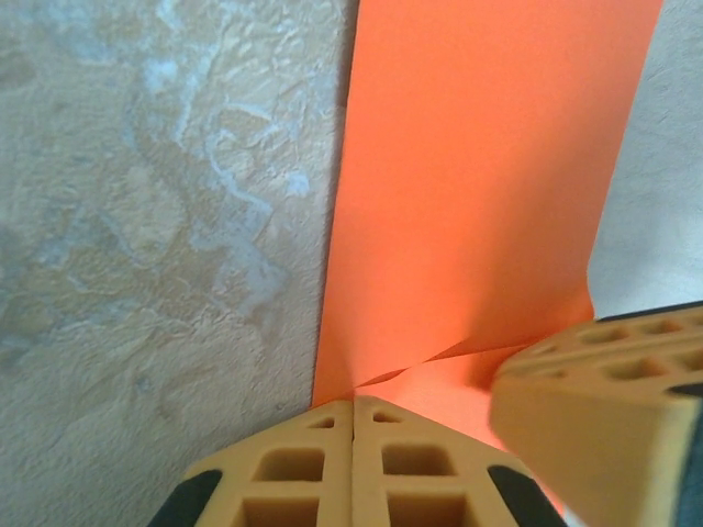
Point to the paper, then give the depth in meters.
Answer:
[483, 187], 0.096 meters

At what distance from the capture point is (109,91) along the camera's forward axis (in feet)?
0.17

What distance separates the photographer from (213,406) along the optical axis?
2.92 inches

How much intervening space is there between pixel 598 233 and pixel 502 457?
3.74 inches

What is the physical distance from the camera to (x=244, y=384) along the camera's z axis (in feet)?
0.25

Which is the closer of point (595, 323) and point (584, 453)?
point (584, 453)

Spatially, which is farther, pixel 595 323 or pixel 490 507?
pixel 595 323

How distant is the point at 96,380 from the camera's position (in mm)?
62

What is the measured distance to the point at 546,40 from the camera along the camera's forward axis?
9.3 cm

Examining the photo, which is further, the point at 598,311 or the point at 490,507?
the point at 598,311

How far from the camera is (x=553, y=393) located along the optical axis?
88 millimetres

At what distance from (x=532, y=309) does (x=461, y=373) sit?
0.097 ft

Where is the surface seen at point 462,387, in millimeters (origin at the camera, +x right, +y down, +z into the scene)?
(31, 34, 114)

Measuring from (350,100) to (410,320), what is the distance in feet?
0.16

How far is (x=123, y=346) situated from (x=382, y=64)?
0.200 ft

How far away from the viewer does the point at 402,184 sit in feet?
0.27

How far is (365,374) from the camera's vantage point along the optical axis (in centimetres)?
9.2

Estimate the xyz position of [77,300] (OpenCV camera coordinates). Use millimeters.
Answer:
(-37, 5, 57)
